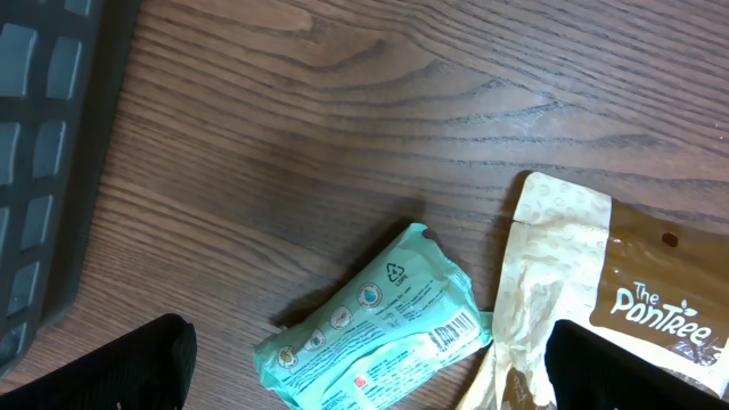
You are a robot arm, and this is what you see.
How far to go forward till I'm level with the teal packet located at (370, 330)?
Around 7.6 cm.

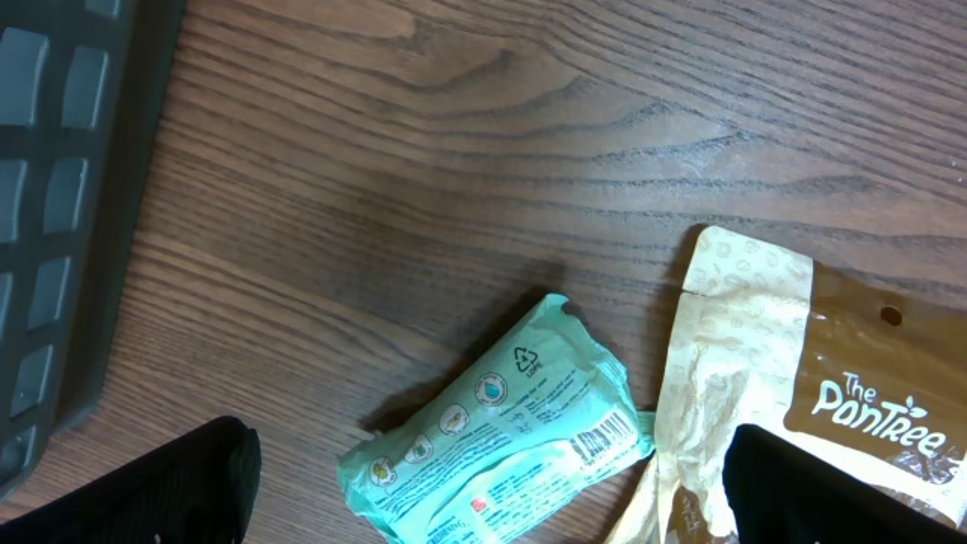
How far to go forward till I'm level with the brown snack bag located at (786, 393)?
Around 6.4 cm.

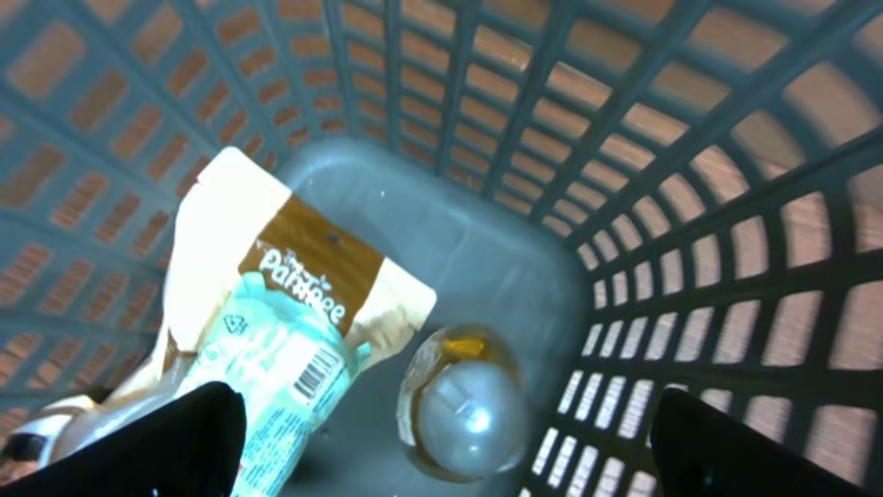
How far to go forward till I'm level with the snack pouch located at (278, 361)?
Around 10.6 cm.

